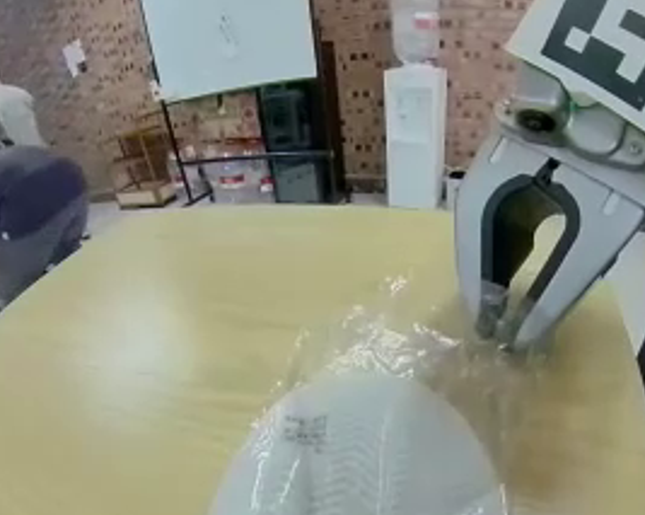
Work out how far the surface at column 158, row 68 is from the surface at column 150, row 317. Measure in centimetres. About 277.2cm
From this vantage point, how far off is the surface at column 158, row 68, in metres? About 2.480m
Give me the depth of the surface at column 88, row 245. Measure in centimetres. About 47.2cm
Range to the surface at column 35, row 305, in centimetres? About 35.2cm
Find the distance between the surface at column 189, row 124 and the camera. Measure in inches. About 107.0in
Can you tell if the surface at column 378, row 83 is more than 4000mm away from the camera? No
